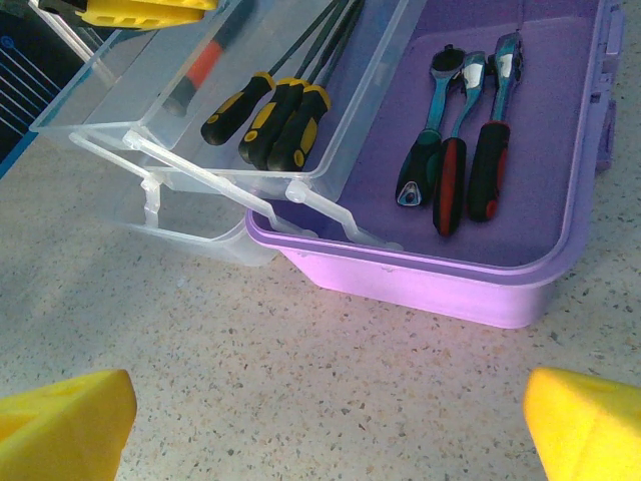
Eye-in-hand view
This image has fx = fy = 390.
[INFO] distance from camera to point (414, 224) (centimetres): 24.6
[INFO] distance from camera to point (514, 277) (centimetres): 13.9
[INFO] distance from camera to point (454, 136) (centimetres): 25.2
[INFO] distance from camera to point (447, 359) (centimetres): 20.1
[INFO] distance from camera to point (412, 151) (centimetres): 26.1
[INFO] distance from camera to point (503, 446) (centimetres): 17.2
